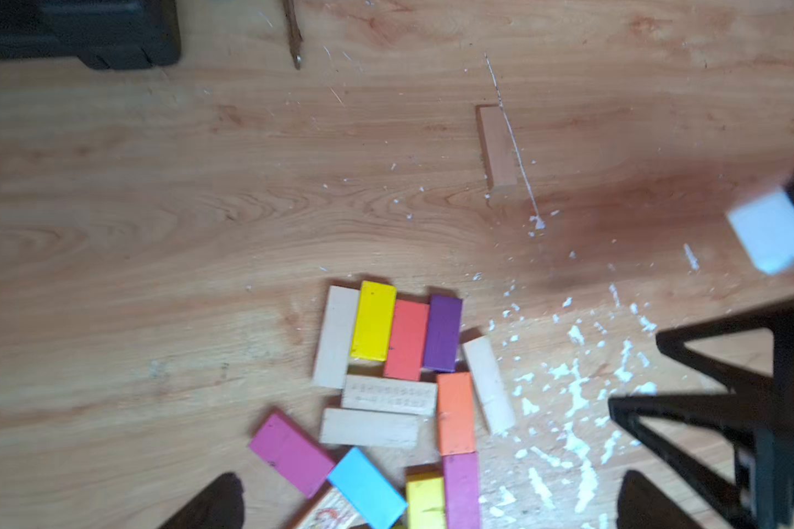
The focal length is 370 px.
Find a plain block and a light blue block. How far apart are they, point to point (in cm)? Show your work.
Plain block: at (282, 445), depth ≈ 27.9 cm
Light blue block: at (359, 481), depth ≈ 28.5 cm
Gap across the image ≈ 6.4 cm
Depth gap = 28.5 - 27.9 = 0.6 cm
Total distance = sqrt(gap across the image^2 + depth gap^2) = sqrt(6.4^2 + 0.6^2) = 6.4 cm
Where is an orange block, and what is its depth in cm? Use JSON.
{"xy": [454, 383], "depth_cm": 31.1}
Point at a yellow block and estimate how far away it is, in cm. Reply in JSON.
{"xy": [370, 344], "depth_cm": 30.5}
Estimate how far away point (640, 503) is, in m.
0.083
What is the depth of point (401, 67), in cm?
36.5
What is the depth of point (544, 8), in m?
0.410
